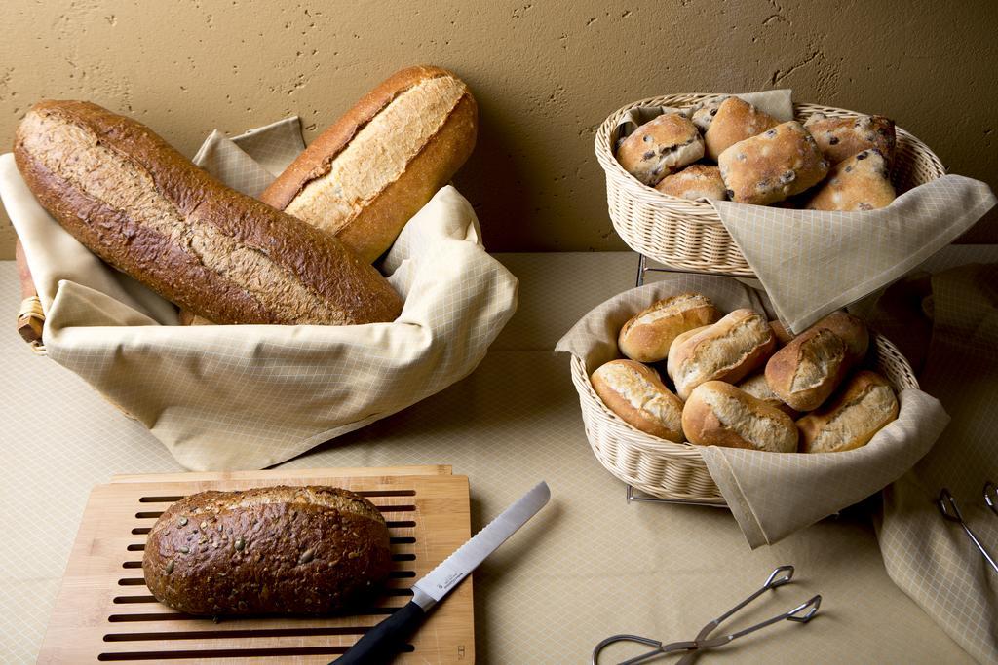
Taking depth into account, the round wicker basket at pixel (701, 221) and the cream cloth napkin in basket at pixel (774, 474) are one foot apart.
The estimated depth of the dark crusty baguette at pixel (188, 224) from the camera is five feet.
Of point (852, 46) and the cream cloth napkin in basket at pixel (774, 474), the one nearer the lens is the cream cloth napkin in basket at pixel (774, 474).
